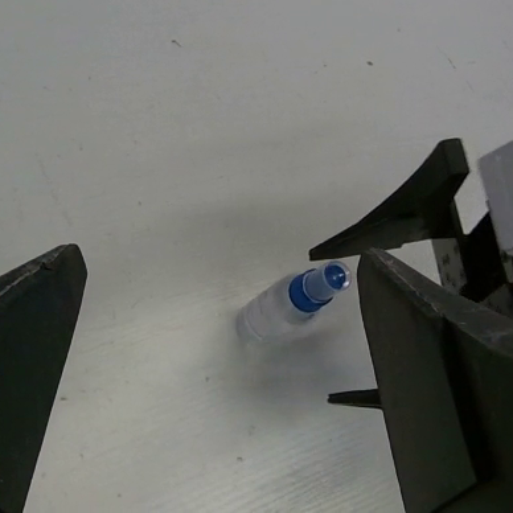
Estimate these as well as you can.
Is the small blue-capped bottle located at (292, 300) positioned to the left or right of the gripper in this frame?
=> Right
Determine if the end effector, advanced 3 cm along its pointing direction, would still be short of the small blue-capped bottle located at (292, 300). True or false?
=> True
